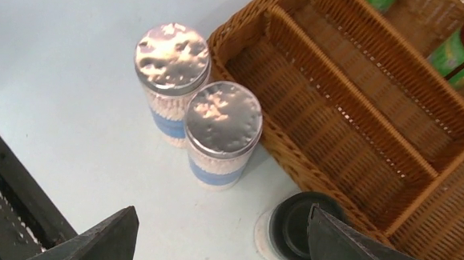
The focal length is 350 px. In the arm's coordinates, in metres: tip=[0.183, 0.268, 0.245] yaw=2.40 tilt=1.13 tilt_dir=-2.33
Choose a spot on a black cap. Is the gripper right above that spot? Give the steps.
Black cap: pixel (288, 222)
Where the gripper would land: (213, 243)
Gap right in the picture ≈ 0.059 m
Gap up in the picture ≈ 0.012 m
Picture right, in the arm's axes = (cos(yaw), sin(yaw)) = (cos(2.40), sin(2.40)) = (-0.737, 0.675)
Picture up, in the arm's axes = (-sin(yaw), cos(yaw)) = (-0.675, -0.737)
Move = gap right × picture right + gap up × picture up = 0.059 × (-0.737, 0.675) + 0.012 × (-0.675, -0.737) = (-0.052, 0.031) m
Target = tip + move = (0.183, 0.268) + (-0.052, 0.031) = (0.131, 0.299) m
Length of the move = √((-0.052)² + 0.031²) = 0.061 m
Lined up (within 0.02 m)? 0.061 ≥ 0.02, so no
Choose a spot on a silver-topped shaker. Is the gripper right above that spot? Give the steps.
Silver-topped shaker: pixel (171, 50)
Where the gripper would land: (213, 243)
Gap right in the picture ≈ -0.035 m
Gap up in the picture ≈ 0.136 m
Picture right, in the arm's axes = (cos(yaw), sin(yaw)) = (cos(2.40), sin(2.40)) = (-0.737, 0.675)
Picture up, in the arm's axes = (-sin(yaw), cos(yaw)) = (-0.675, -0.737)
Move = gap right × picture right + gap up × picture up = -0.035 × (-0.737, 0.675) + 0.136 × (-0.675, -0.737) = (-0.066, -0.124) m
Target = tip + move = (0.183, 0.268) + (-0.066, -0.124) = (0.117, 0.144) m
Length of the move = √((-0.066)² + (-0.124)²) = 0.140 m
Lined up (within 0.02 m)? 0.140 ≥ 0.02, so no
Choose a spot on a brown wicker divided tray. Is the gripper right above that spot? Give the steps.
Brown wicker divided tray: pixel (449, 143)
Where the gripper would land: (213, 243)
Gap right in the picture ≈ 0.280 m
Gap up in the picture ≈ 0.116 m
Picture right, in the arm's axes = (cos(yaw), sin(yaw)) = (cos(2.40), sin(2.40)) = (-0.737, 0.675)
Picture up, in the arm's axes = (-sin(yaw), cos(yaw)) = (-0.675, -0.737)
Move = gap right × picture right + gap up × picture up = 0.280 × (-0.737, 0.675) + 0.116 × (-0.675, -0.737) = (-0.285, 0.104) m
Target = tip + move = (0.183, 0.268) + (-0.285, 0.104) = (-0.102, 0.372) m
Length of the move = √((-0.285)² + 0.104²) = 0.303 m
Lined up (within 0.02 m)? 0.303 ≥ 0.02, so no
